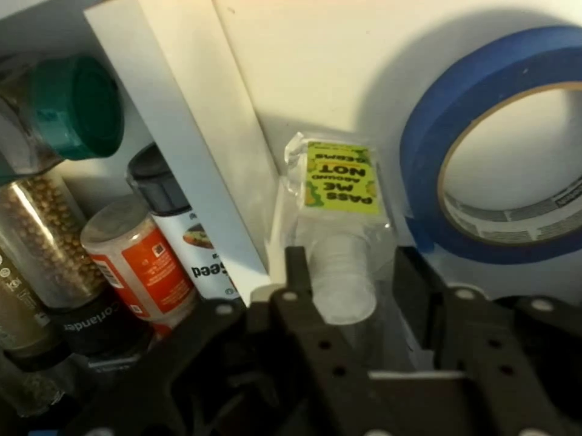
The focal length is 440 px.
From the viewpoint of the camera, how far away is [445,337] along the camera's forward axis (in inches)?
4.87

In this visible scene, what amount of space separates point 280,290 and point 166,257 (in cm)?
11.6

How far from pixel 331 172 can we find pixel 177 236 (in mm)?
78

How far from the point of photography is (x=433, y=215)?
0.210m

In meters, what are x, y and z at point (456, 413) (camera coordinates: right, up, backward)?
(0.032, -0.038, -0.087)

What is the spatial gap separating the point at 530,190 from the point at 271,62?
14.3 centimetres

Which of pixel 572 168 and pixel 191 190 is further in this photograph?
pixel 572 168

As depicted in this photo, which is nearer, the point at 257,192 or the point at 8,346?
the point at 257,192

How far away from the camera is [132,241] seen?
0.215 m

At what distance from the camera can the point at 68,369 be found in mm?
299

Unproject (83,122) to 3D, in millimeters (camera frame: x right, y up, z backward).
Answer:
(-83, 39, -176)

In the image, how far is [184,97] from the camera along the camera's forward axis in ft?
0.439

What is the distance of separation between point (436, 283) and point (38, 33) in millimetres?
187

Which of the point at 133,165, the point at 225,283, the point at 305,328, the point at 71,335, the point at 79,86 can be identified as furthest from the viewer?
the point at 71,335

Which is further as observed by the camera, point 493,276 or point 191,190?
point 493,276

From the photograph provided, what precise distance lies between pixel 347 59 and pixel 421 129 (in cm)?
4.3

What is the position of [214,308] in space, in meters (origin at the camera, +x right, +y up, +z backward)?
(-0.020, -0.024, -0.116)

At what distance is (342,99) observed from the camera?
0.202 metres

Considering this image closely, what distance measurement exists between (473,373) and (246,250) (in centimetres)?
9.7

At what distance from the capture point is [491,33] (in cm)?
18.1

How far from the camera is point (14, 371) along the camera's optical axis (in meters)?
0.298

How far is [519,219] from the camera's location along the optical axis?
229 millimetres

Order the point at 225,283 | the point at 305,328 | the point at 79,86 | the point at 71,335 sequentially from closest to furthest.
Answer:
the point at 305,328, the point at 79,86, the point at 225,283, the point at 71,335
